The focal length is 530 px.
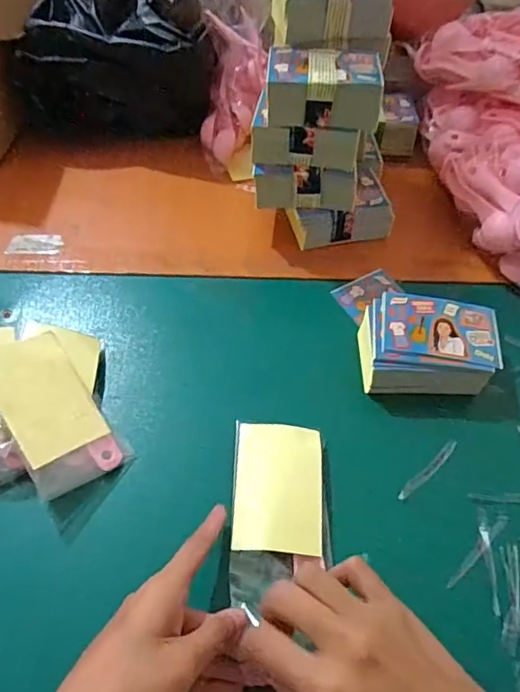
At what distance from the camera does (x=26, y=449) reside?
35.6 cm

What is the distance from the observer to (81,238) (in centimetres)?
52.0

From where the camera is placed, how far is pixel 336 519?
37.4 centimetres

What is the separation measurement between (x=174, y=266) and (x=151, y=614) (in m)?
0.318

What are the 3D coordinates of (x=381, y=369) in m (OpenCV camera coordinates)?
(0.093, 0.018, 0.406)

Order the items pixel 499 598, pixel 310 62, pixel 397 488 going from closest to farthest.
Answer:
1. pixel 499 598
2. pixel 397 488
3. pixel 310 62

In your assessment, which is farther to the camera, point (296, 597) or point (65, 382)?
point (65, 382)

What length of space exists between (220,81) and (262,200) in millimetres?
169

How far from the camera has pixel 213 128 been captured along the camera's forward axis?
578 millimetres

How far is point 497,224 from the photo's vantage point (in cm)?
48.6

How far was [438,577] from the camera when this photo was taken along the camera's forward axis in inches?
13.72

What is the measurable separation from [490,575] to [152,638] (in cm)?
22.4

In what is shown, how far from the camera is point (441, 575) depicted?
0.349m

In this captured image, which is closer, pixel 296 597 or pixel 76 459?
pixel 296 597

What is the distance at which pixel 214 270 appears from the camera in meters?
0.505

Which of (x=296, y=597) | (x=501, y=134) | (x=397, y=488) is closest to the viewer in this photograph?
(x=296, y=597)

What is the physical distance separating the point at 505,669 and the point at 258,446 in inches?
7.93

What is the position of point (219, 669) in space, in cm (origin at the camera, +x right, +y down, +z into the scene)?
(-2.3, 18.3, 29.9)

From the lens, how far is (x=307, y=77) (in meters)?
0.421

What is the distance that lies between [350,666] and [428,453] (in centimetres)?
19.6

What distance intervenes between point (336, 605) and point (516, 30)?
54.8 cm

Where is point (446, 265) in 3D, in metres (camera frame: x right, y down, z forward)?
(0.182, -0.078, 0.518)

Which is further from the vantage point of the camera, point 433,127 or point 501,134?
point 433,127
